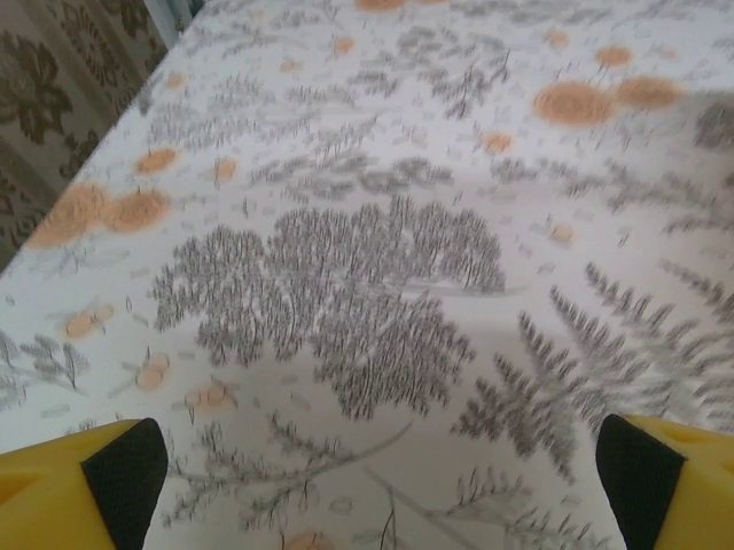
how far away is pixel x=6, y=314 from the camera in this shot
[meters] 0.204
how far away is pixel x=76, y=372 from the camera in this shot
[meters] 0.183
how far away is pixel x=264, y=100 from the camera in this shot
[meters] 0.279
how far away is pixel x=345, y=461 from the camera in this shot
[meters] 0.151
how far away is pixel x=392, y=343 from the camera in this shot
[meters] 0.175
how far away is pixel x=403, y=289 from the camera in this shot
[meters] 0.188
